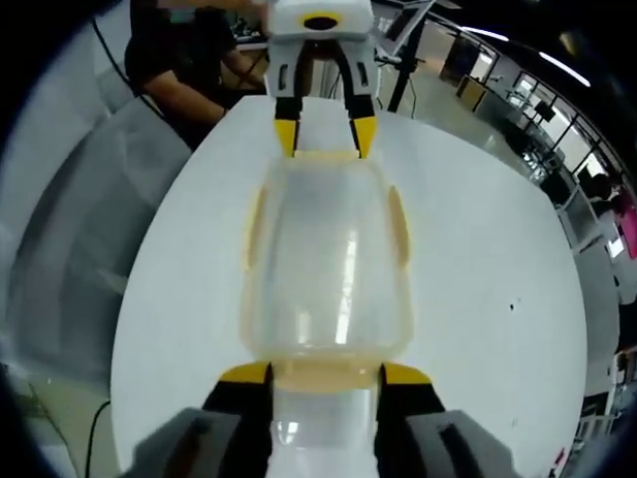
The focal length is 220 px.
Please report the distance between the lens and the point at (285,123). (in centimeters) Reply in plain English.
It's about 18.6 centimeters away.
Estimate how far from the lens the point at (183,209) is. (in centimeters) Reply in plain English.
The depth is 27.2 centimeters.
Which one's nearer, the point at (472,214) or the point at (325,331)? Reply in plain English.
The point at (325,331) sits closer.
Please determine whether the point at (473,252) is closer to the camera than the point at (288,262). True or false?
False.
